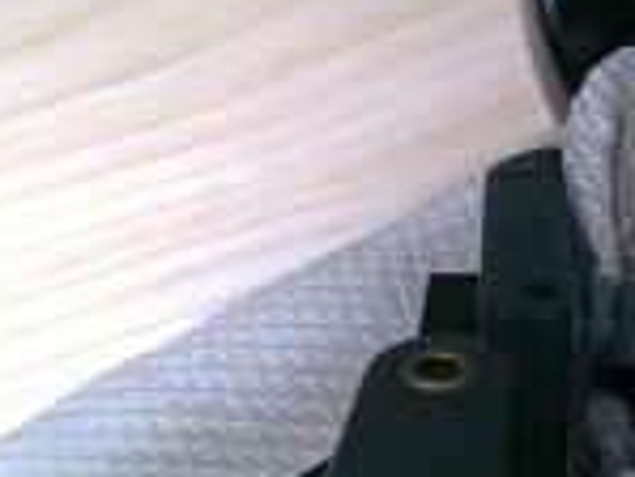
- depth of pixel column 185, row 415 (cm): 11.9
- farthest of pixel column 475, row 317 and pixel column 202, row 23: pixel column 202, row 23
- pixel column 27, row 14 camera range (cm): 19.9
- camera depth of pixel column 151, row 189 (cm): 17.1
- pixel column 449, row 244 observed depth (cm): 13.5
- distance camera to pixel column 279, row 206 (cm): 16.4
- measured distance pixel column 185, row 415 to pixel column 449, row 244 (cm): 4.3
